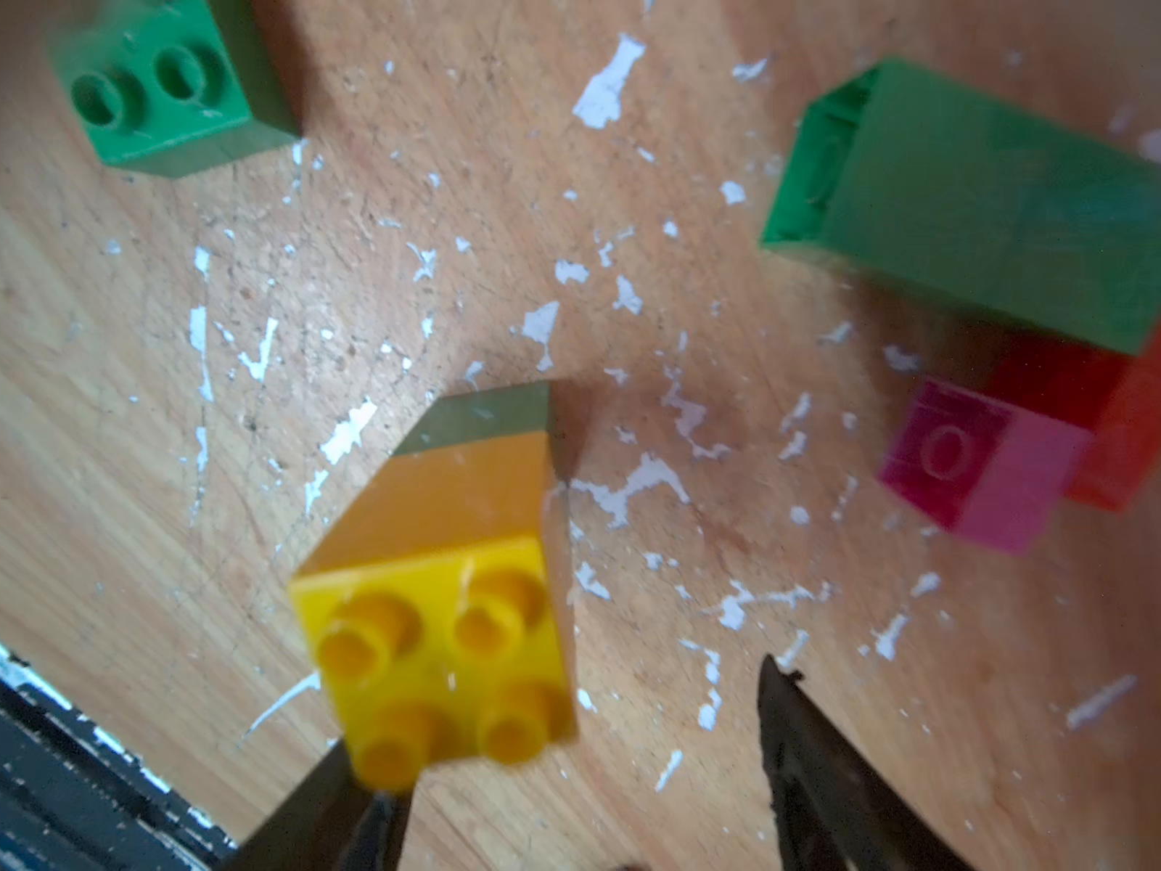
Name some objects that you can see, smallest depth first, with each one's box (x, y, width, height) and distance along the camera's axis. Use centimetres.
- yellow toy brick: [290, 428, 286, 363], 5.9 cm
- green toy brick: [50, 0, 248, 178], 9.1 cm
- magenta toy brick: [879, 380, 213, 173], 11.2 cm

